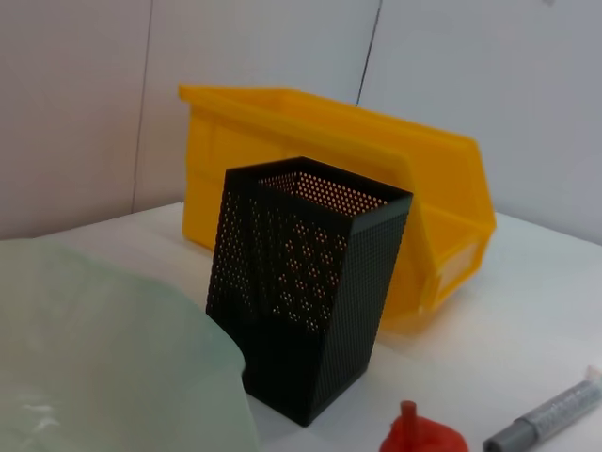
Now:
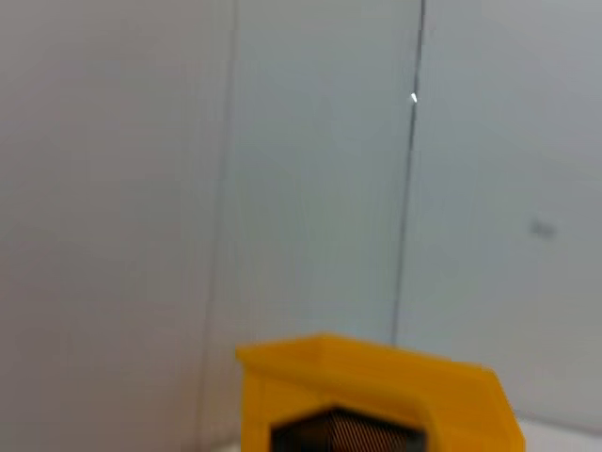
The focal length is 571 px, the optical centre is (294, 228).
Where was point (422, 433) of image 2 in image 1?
[408, 192]
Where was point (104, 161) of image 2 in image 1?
out of view
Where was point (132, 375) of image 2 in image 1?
[52, 105]
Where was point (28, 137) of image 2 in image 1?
out of view
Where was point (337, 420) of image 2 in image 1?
[303, 175]
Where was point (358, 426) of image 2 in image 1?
[329, 183]
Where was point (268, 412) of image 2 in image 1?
[219, 165]
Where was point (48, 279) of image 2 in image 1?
out of view
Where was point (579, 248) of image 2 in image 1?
[584, 22]
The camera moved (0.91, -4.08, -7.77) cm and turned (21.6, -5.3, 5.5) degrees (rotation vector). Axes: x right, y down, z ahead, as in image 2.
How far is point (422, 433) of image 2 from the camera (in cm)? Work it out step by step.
Match in image 1: (408, 192)
Lens distortion: small
With the camera's turn undone = (408, 192) rotated by (-21.6, 5.3, -5.5) degrees = (478, 400)
Shift in x = 478 - 422 = 56 px
Pixels from centre = 478 - 294 = 184 px
Depth = (focal length · move right - pixels from centre · move ahead) / shift = (571 · 0.91 - 184 · (-7.77)) / 56 = (519.61 - (-1429.68)) / 56 = 1949.29 / 56 = 34.8 cm
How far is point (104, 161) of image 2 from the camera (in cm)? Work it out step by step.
Match in image 1: out of view, so can't triangulate
Estimated depth ≈ 45.1 cm
